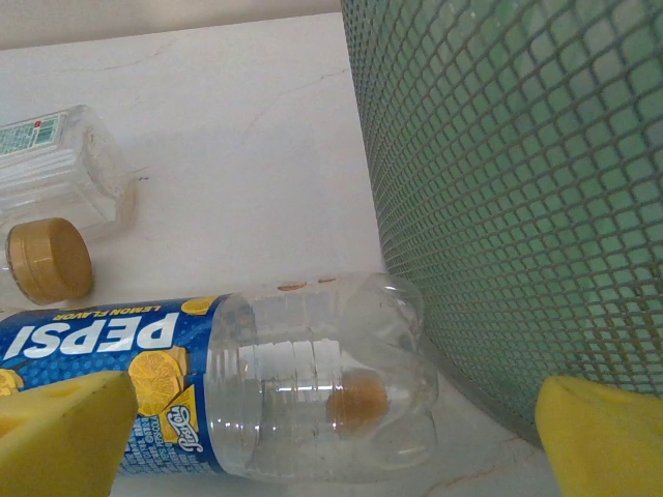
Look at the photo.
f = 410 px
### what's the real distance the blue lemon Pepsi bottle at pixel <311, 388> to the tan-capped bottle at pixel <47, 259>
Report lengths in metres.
About 0.143 metres.

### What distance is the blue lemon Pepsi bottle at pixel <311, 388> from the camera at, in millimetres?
The depth is 109 millimetres.

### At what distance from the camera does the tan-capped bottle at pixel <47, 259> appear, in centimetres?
Depth: 17.9 centimetres.

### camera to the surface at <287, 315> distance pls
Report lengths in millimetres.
121 millimetres, roughly.

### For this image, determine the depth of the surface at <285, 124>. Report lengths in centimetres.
The surface at <285, 124> sits about 28.0 centimetres away.

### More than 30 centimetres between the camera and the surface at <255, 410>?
No.

